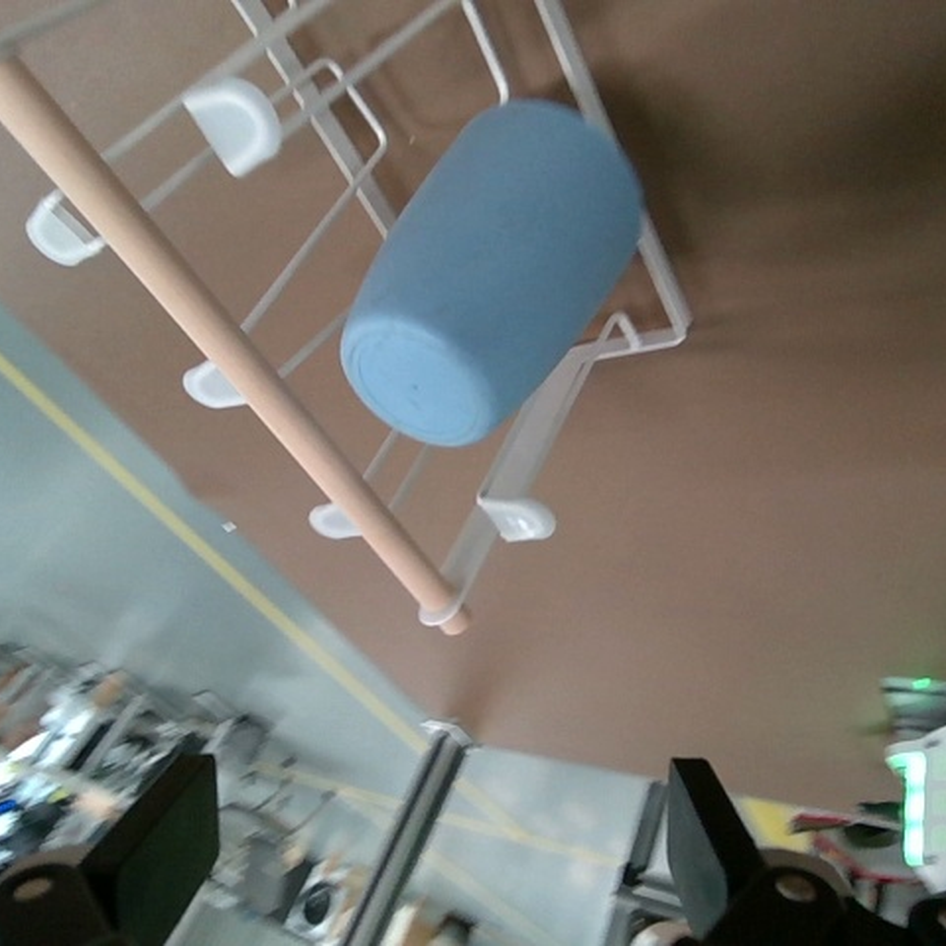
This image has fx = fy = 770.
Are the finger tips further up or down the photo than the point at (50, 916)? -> Up
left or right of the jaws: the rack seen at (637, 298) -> Right
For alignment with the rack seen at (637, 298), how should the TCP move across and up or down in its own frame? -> Right: 0.078 meters / up: 0.131 meters
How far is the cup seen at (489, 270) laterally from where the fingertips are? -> Right: 0.009 meters
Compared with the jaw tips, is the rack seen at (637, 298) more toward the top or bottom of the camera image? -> Top
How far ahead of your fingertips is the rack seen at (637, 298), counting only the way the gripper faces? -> 0.213 meters
